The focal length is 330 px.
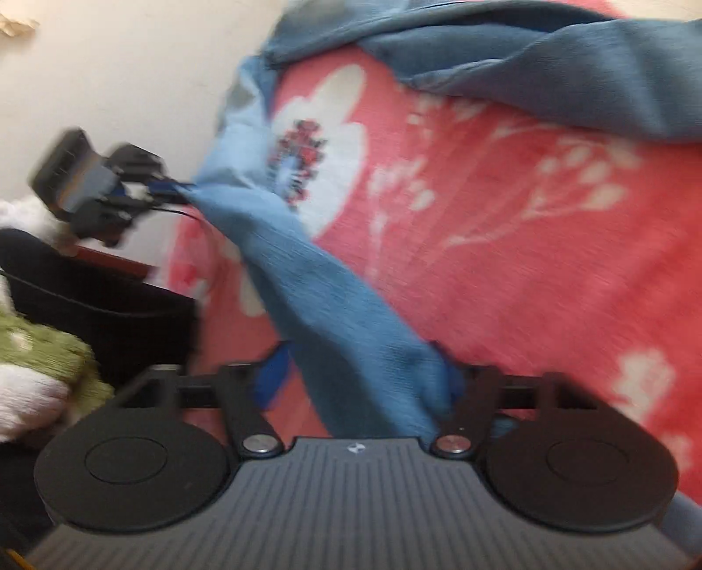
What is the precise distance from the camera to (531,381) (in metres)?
0.082

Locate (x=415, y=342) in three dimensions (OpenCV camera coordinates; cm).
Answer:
(2.7, 2.5, 15.2)

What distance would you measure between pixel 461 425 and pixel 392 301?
110 millimetres

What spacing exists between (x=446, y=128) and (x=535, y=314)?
12.2 cm

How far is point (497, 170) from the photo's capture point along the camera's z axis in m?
0.146

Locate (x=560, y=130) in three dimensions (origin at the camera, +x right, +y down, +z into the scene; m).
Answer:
(0.100, -0.080, 0.125)

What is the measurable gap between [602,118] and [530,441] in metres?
0.137

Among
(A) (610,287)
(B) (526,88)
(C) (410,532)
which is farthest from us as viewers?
(B) (526,88)

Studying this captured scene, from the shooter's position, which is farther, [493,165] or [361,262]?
[361,262]

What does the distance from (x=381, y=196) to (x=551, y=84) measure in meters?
0.122

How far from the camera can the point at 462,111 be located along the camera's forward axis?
6.66 inches

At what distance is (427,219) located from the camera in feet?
0.556

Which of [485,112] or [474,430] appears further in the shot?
[485,112]

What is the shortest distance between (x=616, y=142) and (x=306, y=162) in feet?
0.794

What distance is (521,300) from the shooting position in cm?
12.5

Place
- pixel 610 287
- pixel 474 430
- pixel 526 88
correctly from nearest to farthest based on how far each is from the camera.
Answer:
pixel 474 430 < pixel 610 287 < pixel 526 88

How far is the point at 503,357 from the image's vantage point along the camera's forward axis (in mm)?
125

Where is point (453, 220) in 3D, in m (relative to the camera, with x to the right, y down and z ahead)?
(0.048, -0.035, 0.158)

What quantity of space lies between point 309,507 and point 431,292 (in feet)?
0.415

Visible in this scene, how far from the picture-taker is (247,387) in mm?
81

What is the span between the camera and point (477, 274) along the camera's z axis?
5.60 inches

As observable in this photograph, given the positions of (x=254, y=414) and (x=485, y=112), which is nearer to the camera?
(x=254, y=414)

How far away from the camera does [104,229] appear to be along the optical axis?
0.266 meters
